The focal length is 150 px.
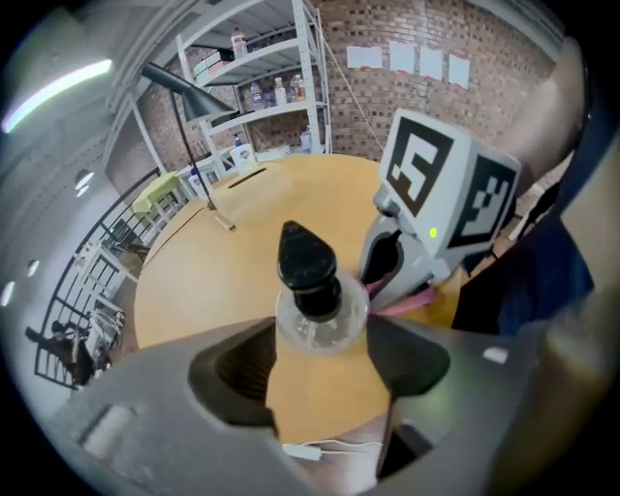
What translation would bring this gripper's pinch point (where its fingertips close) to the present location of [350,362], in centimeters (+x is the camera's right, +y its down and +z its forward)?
(3.5, 9.4, 4.1)

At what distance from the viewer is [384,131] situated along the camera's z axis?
1075mm

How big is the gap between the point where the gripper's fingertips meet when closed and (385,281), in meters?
0.072

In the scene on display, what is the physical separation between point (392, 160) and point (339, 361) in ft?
0.721

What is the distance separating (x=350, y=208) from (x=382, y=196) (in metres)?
0.241

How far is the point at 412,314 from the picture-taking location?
0.178m

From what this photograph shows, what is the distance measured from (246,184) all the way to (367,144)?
139.6cm

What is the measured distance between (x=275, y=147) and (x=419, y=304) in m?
1.369

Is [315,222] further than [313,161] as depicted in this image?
No

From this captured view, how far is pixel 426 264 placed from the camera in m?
0.095

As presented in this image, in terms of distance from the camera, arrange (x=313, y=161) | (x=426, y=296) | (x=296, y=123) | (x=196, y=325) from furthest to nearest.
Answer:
(x=296, y=123)
(x=313, y=161)
(x=196, y=325)
(x=426, y=296)

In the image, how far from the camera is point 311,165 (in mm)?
571

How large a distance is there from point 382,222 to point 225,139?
7.200 ft

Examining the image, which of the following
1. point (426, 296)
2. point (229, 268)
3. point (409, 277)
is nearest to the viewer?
point (409, 277)

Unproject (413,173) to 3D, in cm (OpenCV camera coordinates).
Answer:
(5.7, -4.2, 7.1)

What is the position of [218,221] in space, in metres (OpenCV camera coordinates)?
(-0.286, -0.071, 0.377)

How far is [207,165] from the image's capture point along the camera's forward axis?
3.656 ft

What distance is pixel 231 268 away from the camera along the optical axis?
26.8 centimetres

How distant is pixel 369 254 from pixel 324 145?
55.33 inches

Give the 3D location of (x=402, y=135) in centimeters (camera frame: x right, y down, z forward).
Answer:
(5.5, -7.1, 7.2)

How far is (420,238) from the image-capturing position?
72mm

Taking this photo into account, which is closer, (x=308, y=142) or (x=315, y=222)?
(x=315, y=222)

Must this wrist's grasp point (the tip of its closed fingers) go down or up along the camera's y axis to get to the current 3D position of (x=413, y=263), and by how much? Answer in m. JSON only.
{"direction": "up", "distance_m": 0.039}

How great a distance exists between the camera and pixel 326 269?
5.7 cm

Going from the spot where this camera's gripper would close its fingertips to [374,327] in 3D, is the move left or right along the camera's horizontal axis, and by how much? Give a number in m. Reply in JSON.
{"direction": "right", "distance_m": 0.028}

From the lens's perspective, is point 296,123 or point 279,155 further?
point 296,123

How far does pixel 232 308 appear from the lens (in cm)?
21.5
